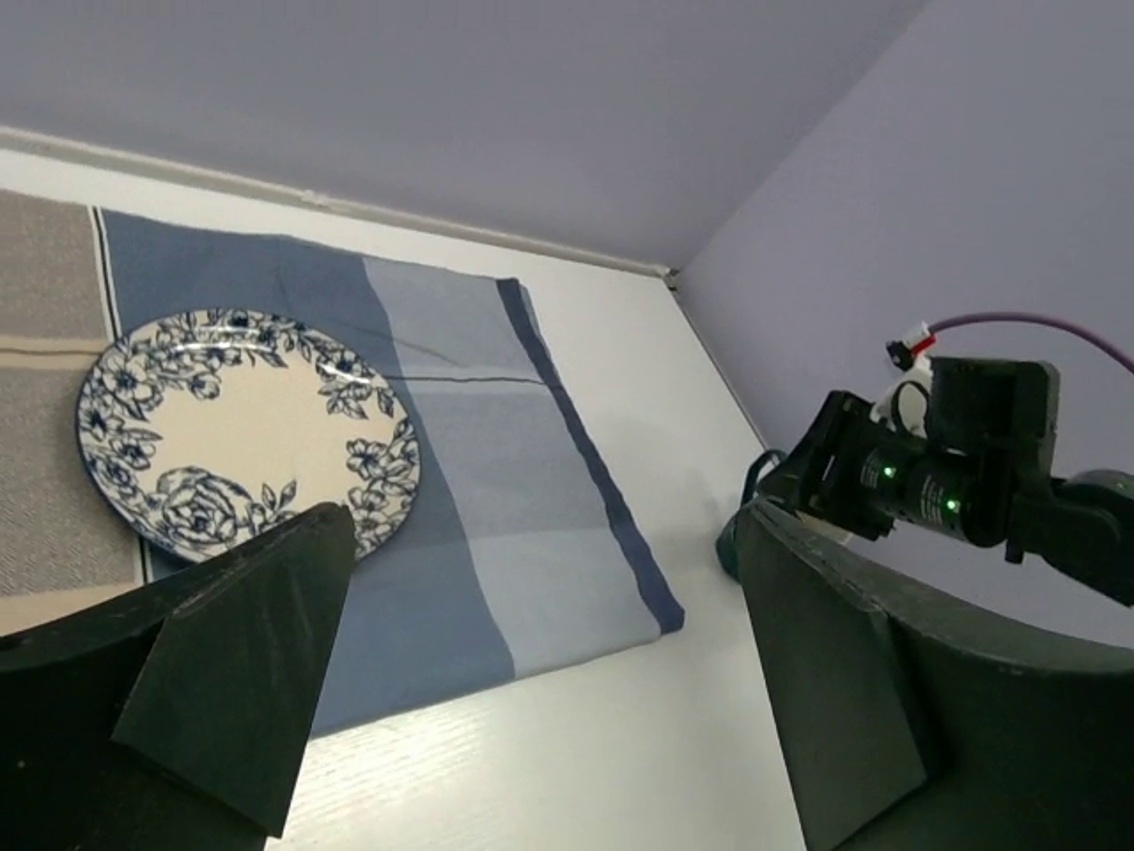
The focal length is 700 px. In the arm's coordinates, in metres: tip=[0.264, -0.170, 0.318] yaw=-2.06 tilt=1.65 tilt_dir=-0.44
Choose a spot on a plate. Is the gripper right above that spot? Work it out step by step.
Plate: pixel (238, 426)
Going straight down, the gripper lands at: (219, 841)
Gap right in the image ≈ -0.070 m (as if seen from straight overhead; perspective puts the point's pixel right of the landing spot)
Gap up in the image ≈ 0.237 m
Image right, in the arm's axes = (cos(yaw), sin(yaw)) = (cos(-2.06), sin(-2.06)) = (-0.470, -0.883)
Image up, in the arm's axes = (-sin(yaw), cos(yaw)) = (0.883, -0.470)
Move = gap right × image right + gap up × image up = -0.070 × (-0.470, -0.883) + 0.237 × (0.883, -0.470) = (0.242, -0.050) m
Target = tip + move = (0.264, -0.170) + (0.242, -0.050) = (0.506, -0.220) m
Length of the move = √(0.242² + (-0.050)²) = 0.247 m
Lined up (within 0.02 m)? 0.247 ≥ 0.02, so no
